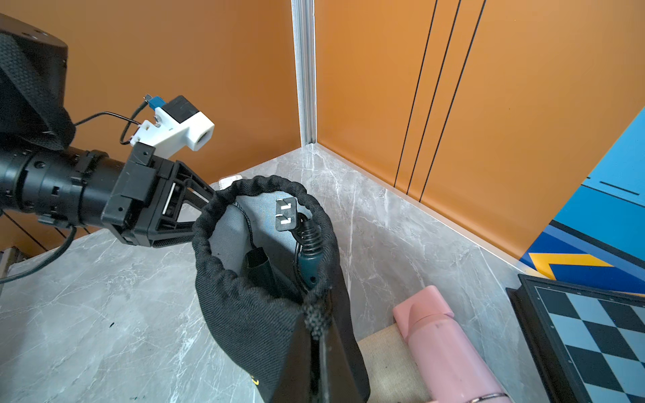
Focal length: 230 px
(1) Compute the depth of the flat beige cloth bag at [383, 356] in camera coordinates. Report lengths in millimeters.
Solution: 291 millimeters.
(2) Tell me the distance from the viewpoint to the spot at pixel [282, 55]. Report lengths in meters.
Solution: 0.61 meters.
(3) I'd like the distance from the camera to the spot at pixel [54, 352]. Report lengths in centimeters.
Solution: 31 centimeters.
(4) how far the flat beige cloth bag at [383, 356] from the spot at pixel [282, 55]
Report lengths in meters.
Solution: 0.66 meters.
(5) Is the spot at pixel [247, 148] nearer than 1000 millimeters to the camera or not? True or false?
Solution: True.
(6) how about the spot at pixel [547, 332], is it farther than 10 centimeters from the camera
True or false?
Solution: True.
